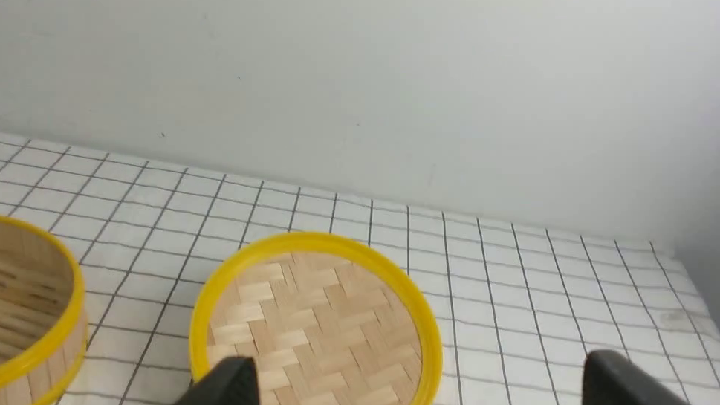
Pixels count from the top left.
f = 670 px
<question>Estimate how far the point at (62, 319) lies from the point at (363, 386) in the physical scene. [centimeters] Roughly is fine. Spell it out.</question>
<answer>twenty-four centimetres</answer>
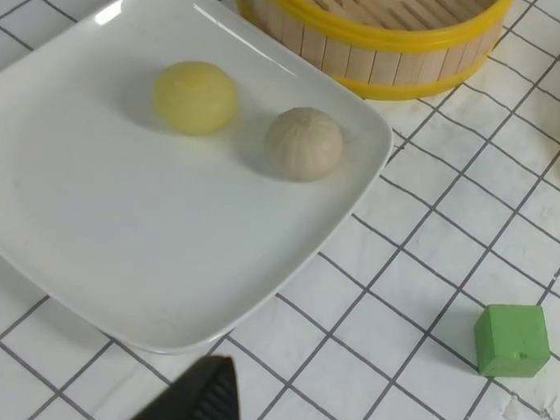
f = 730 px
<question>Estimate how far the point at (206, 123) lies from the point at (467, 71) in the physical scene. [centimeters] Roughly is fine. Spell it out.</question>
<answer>twenty-one centimetres</answer>
